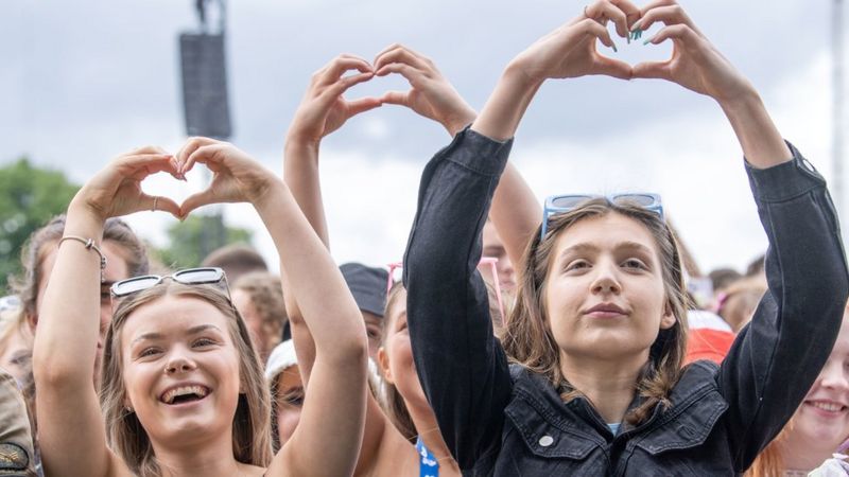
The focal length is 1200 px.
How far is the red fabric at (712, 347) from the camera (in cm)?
408.6
